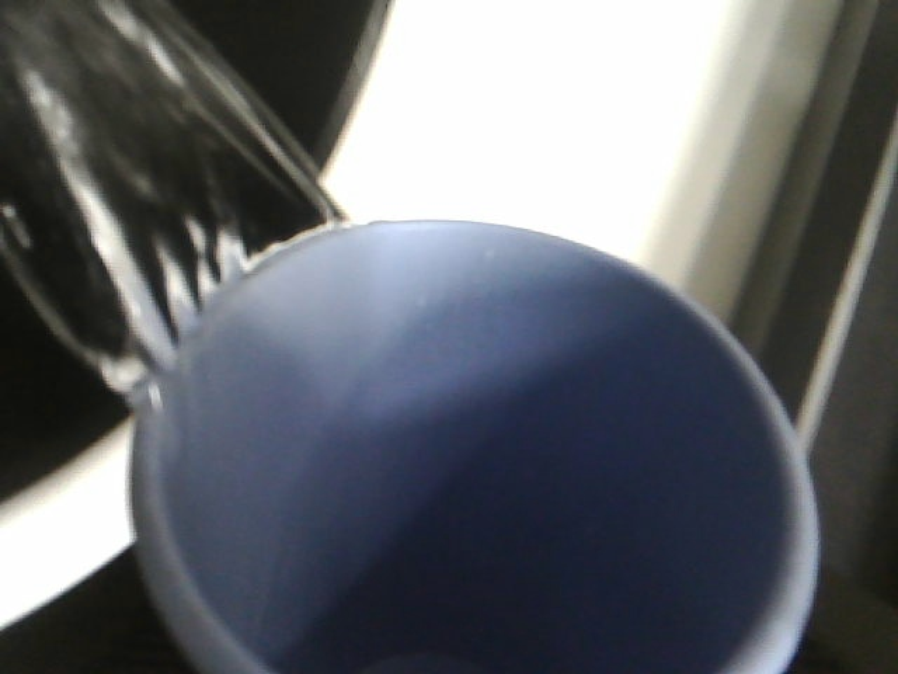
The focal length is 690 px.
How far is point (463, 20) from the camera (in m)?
0.399
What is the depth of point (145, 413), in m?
0.080
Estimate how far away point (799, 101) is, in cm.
38.8
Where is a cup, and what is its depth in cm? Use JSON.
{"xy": [438, 448], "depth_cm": 11.7}
